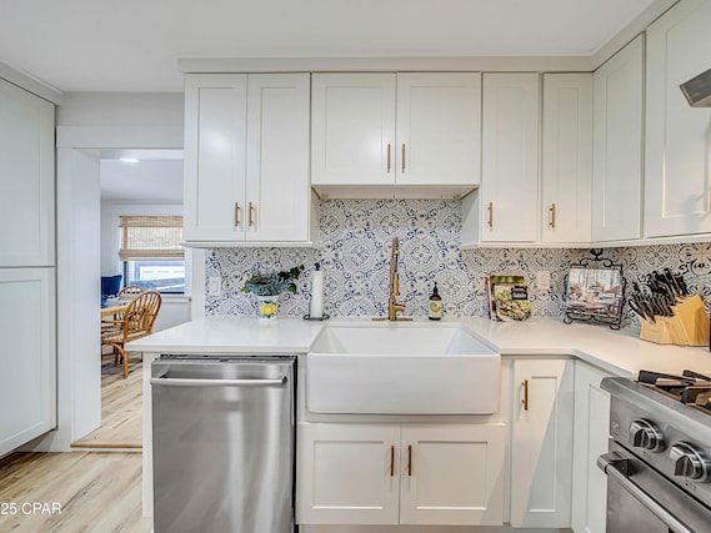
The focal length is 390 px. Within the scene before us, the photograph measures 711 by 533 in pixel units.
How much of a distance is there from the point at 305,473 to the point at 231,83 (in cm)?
189

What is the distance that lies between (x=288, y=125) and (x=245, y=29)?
444 millimetres

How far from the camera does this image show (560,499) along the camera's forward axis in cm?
156

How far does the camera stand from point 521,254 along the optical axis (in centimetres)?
228

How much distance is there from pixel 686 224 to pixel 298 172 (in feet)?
5.42

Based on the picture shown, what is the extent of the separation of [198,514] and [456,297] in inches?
64.8

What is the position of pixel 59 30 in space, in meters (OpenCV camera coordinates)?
(-1.35, -1.08, 1.85)

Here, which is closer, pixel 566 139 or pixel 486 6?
pixel 486 6

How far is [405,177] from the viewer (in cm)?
198

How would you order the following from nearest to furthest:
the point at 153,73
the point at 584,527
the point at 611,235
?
1. the point at 584,527
2. the point at 611,235
3. the point at 153,73

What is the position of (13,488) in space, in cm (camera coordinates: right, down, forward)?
(-189, 123, 225)

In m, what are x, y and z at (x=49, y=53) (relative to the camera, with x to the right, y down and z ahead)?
(-1.56, -1.09, 2.06)

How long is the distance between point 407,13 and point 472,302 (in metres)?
1.53

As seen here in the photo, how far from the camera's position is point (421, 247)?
2.33m

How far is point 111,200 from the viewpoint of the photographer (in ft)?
20.3

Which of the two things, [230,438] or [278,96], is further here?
[278,96]

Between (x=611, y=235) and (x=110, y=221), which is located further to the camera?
(x=110, y=221)

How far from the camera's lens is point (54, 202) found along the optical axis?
8.52 ft

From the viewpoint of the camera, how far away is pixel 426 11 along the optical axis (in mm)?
1625

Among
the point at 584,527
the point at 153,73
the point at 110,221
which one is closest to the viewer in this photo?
the point at 584,527

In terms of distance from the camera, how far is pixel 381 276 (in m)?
2.34

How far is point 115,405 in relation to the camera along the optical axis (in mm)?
3451

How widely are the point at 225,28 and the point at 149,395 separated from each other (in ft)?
5.41
